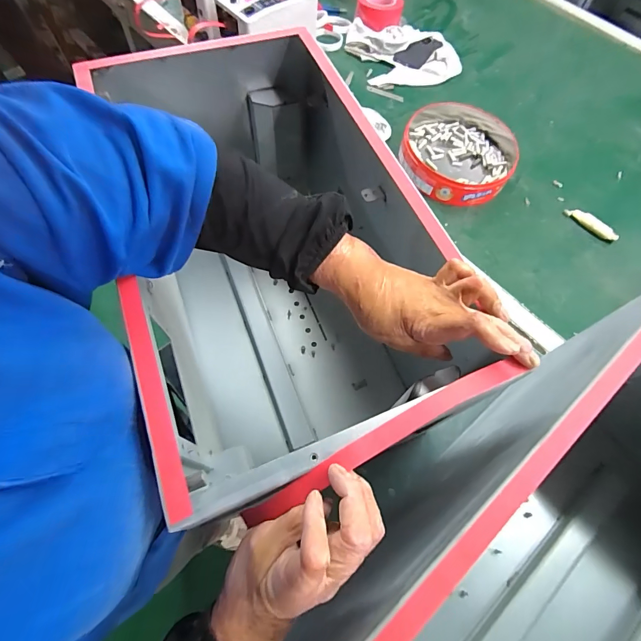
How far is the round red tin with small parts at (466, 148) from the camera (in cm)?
85.3
